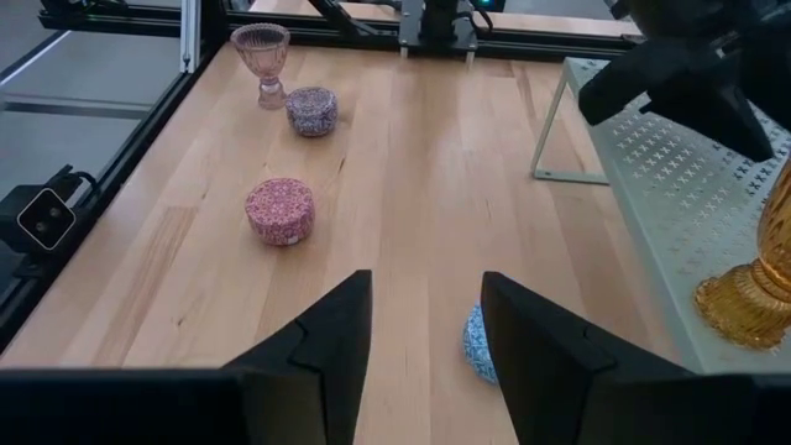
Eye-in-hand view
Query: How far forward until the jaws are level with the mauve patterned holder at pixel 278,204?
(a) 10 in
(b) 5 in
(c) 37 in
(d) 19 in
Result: (a)
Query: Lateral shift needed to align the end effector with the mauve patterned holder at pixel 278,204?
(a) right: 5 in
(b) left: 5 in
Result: (b)
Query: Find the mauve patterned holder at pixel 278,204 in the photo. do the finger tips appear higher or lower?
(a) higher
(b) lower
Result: (b)
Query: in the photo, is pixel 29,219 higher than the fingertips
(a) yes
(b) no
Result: (a)
